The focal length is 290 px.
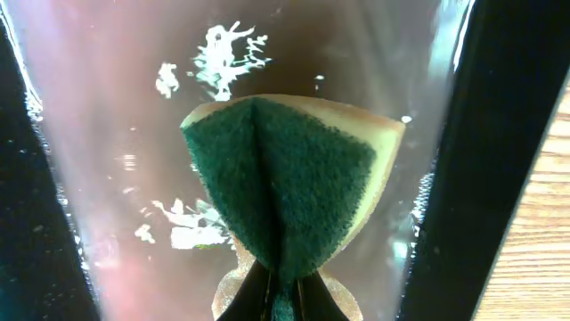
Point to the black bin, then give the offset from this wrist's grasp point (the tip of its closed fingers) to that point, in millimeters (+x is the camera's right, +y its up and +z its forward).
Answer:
(481,134), offset (74, 44, 12)

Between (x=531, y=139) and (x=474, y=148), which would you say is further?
(x=474, y=148)

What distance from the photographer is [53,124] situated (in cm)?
12.1

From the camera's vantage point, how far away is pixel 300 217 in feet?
0.230

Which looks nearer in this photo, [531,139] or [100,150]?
[531,139]

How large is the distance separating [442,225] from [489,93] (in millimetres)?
60

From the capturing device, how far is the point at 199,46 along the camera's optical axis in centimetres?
11.0

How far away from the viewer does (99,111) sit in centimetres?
11.9

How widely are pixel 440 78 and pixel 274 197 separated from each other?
3.49 inches

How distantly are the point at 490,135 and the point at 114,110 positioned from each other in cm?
14.6

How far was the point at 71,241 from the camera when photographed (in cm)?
14.2

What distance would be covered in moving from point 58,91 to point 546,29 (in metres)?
0.170

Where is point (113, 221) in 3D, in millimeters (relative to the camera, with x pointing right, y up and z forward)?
(-83, -30, 141)

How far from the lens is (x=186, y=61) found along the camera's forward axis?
0.367ft

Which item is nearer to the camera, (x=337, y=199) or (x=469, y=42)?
(x=337, y=199)

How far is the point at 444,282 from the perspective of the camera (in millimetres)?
129

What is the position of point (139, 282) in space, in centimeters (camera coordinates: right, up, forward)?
(-7.8, -6.7, 15.7)

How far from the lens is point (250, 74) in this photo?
114 millimetres
